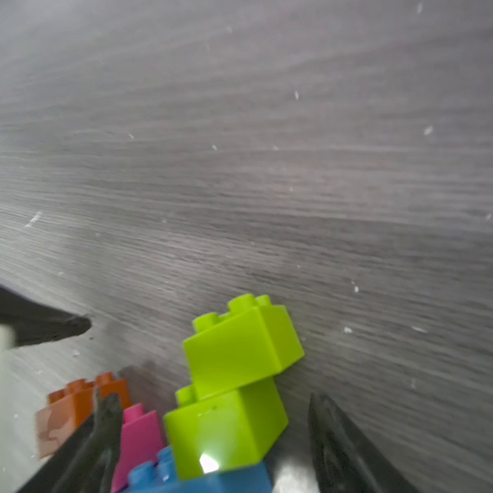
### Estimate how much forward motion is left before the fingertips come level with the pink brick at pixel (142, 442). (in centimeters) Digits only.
0.8

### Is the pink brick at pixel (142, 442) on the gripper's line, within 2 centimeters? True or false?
False

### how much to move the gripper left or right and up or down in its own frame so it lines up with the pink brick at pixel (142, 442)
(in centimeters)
3.7 left / 3.5 down

